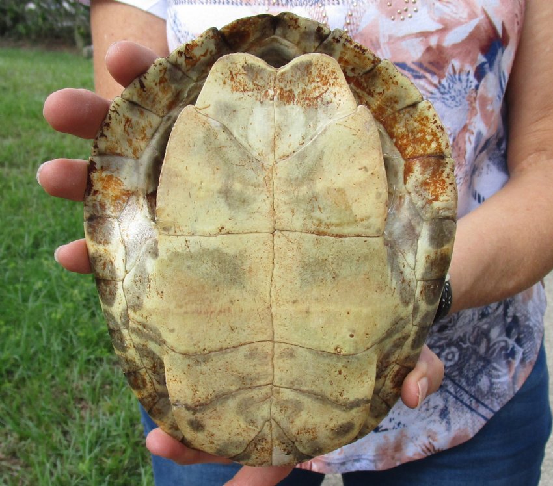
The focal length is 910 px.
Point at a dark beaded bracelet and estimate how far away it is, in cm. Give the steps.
Location: (444, 301)
Edges: (439, 319), (449, 275)
Apparent size = √((449 − 439)² + (319 − 275)²) = 45 px
True size ≈ 2.3 cm
Distance = focal length × true size / apparent size = 910 × 2.3 / 45 = 46.5 cm
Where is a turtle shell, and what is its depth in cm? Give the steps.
Location: (270, 237)
Edges: (260, 464), (280, 16)
Apparent size = √((280 − 260)² + (464 − 16)²) = 448 px
True size ≈ 20.7 cm
Distance = focal length × true size / apparent size = 910 × 20.7 / 448 = 42.0 cm
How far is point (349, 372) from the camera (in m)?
0.422
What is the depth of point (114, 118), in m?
0.430
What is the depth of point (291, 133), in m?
0.413
